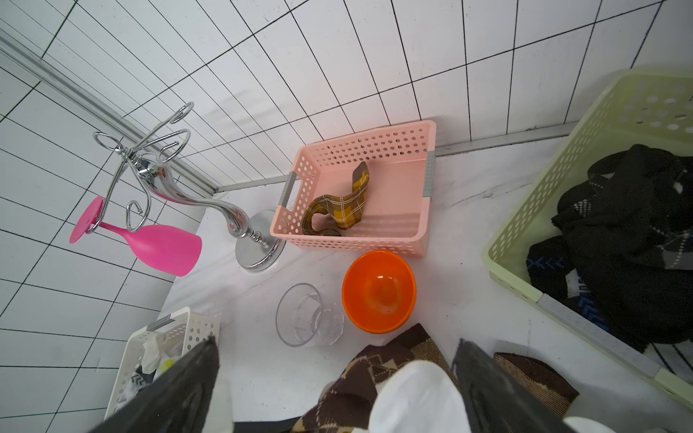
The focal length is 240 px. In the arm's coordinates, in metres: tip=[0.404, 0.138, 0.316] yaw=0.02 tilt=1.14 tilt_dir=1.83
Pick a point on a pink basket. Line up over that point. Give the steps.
Pink basket: at (395, 149)
Spot straight below the gripper: (443, 387)
Gap right in the picture ≈ 0.001 m
Gap up in the picture ≈ 0.365 m
Picture right, in the arm's axes = (cos(yaw), sin(yaw)) = (cos(0.02), sin(0.02)) = (1.000, 0.020)
Picture up, in the arm's axes = (-sin(yaw), cos(yaw)) = (-0.020, 1.000)
Move = gap right × picture right + gap up × picture up = 0.001 × (1.000, 0.020) + 0.365 × (-0.020, 1.000) = (-0.006, 0.365) m
New position = tip + move = (0.404, 0.138) + (-0.006, 0.365) = (0.398, 0.503) m
Length of the move = √((-0.006)² + 0.365²) = 0.365 m
Lined up before moving (within 0.02 m)? 0.365 ≥ 0.02, so no
